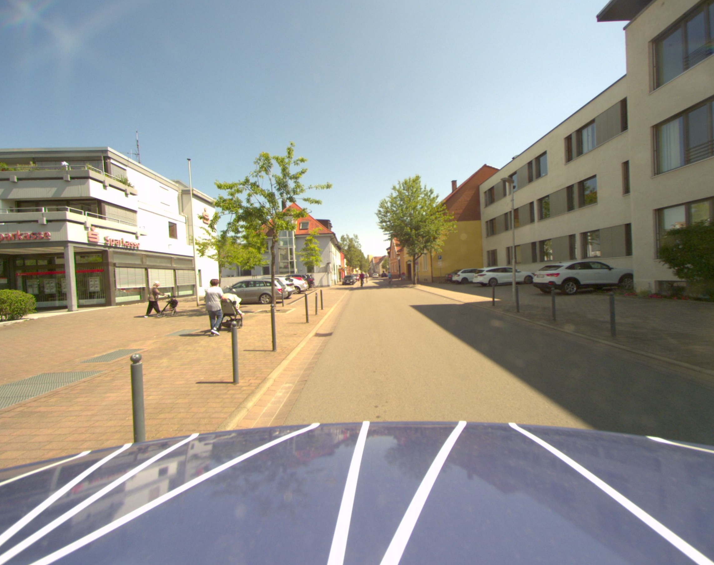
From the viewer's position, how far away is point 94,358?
644cm

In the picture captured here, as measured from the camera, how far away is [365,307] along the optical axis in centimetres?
1424

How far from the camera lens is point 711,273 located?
7702mm

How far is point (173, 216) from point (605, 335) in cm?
2774

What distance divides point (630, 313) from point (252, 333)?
37.5ft

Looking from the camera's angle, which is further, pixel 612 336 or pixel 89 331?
pixel 89 331

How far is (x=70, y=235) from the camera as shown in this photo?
14458 millimetres

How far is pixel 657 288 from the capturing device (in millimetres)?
10856

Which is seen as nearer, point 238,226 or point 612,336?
point 612,336

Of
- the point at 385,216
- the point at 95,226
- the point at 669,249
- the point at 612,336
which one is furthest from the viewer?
the point at 385,216

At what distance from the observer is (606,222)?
1576 centimetres

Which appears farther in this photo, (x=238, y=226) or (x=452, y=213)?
(x=452, y=213)

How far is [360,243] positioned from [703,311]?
1529 inches

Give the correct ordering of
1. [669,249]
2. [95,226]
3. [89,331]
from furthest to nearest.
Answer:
[95,226] → [89,331] → [669,249]

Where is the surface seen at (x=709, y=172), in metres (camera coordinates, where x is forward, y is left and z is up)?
(8.90, -11.58, 3.59)

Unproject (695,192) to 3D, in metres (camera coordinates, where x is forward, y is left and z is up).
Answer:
(9.29, -11.61, 3.05)

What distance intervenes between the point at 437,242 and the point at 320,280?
15.9 metres

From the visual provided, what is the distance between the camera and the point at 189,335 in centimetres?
873

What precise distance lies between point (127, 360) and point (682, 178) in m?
17.6

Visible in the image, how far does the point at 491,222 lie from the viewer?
30164mm

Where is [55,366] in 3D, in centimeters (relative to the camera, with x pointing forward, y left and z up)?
(594, 600, -168)

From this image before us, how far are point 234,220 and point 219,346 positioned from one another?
679 centimetres

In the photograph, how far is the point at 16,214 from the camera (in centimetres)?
1674
